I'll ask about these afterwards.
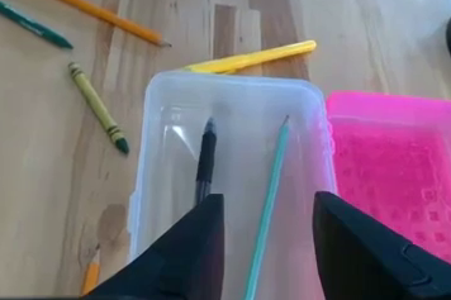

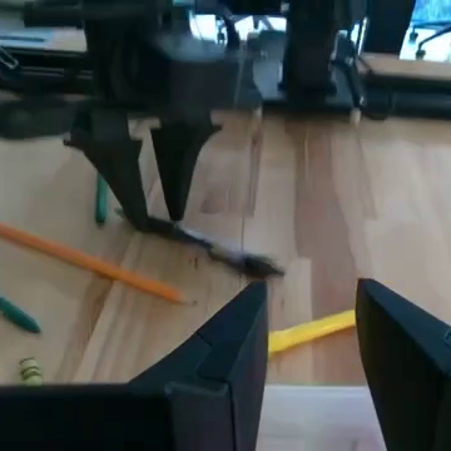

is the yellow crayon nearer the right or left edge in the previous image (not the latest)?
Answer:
left
